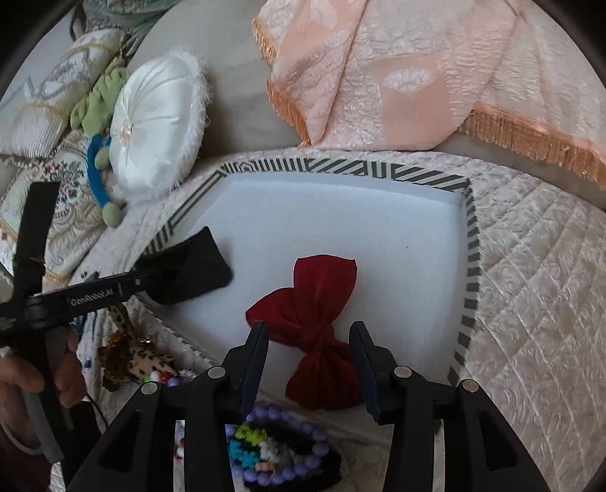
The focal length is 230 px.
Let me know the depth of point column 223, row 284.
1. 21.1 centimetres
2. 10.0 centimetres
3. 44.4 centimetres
1. 21.1 centimetres
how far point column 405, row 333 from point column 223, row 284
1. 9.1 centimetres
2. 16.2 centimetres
2. 16.2 centimetres
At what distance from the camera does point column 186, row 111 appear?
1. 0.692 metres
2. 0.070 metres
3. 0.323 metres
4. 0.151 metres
3. 0.323 metres
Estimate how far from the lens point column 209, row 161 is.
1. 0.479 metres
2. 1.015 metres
1. 0.479 metres
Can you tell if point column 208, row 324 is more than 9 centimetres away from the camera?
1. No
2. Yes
2. Yes
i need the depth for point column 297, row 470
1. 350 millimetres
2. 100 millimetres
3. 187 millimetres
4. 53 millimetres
2. 100 millimetres
